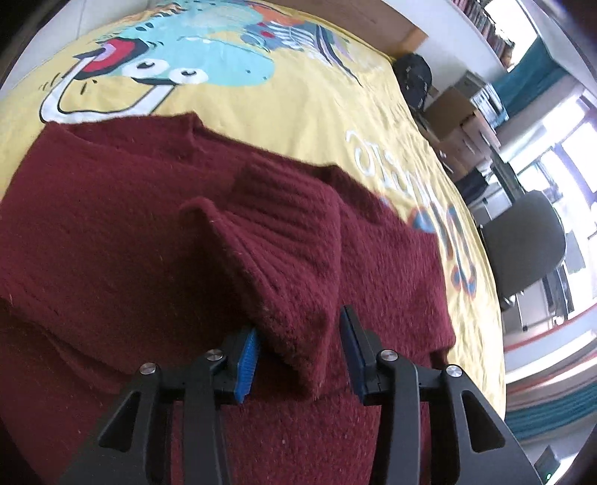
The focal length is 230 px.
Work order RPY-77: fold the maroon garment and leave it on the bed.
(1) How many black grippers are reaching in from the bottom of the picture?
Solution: Two grippers.
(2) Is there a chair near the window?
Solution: Yes, a dark grey chair stands near the window on the right.
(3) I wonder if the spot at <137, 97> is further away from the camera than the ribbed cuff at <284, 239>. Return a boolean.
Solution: true
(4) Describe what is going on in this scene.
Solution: Two black grippers reach in over a maroon garment laid out on a bed, with part of the garment folded over. The bed has a yellow sheet with colourful cartoon prints. Behind it are a desk area, a chair and a bright window with teal curtains.
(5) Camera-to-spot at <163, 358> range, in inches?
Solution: 5
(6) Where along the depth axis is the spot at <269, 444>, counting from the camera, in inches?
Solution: 5
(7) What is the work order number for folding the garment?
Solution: RPY-77
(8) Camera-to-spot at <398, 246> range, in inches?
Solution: 10
